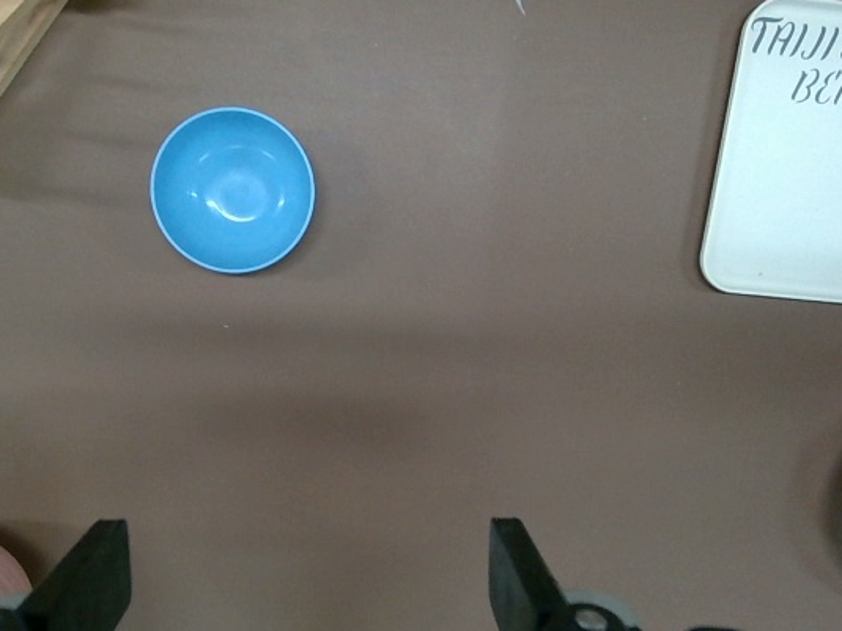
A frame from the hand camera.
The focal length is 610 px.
I need the width of the blue bowl @ x=230, y=191.
Options: 24.0 centimetres | 13.6 centimetres

13.6 centimetres

The bear-print tray @ x=784, y=154 is how far from the camera?
Options: 55.7 centimetres | 98.5 centimetres | 174.3 centimetres | 308.5 centimetres

55.7 centimetres

